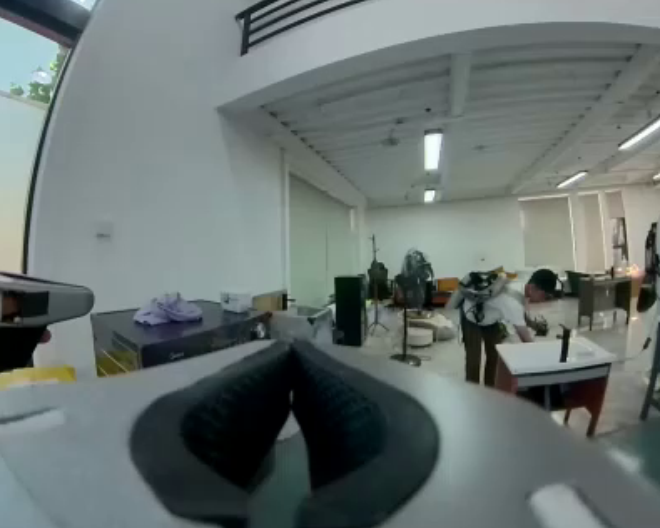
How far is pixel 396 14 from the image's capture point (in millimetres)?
1164

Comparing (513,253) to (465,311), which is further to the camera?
(513,253)

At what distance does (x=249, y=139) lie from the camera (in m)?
2.175

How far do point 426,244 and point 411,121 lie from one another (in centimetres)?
322.0

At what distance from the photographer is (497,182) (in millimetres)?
4746

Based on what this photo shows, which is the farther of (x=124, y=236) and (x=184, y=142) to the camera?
(x=184, y=142)

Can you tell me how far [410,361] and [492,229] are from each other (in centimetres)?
364.0

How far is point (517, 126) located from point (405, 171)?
6.638 feet

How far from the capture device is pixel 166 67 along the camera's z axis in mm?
1208

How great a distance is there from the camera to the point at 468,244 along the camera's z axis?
5139mm

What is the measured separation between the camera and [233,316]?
3.219 ft

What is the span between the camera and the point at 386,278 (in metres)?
5.582

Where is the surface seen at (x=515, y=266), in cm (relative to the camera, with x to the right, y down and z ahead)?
(391.8, 17.8, 488.7)

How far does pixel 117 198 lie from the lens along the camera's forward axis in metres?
1.094

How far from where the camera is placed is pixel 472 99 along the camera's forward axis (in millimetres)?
2111

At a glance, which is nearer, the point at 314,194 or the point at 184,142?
the point at 184,142

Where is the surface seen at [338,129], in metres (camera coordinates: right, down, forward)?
(0.135, -1.608, 2.768)

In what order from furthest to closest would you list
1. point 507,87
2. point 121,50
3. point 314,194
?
point 314,194 > point 507,87 > point 121,50

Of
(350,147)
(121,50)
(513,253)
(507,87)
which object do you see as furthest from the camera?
(513,253)

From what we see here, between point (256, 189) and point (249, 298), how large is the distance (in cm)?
159.5

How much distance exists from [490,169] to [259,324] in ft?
15.957

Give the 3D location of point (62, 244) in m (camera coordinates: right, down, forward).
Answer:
(-1.298, -0.031, 0.839)

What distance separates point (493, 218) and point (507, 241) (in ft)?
1.853
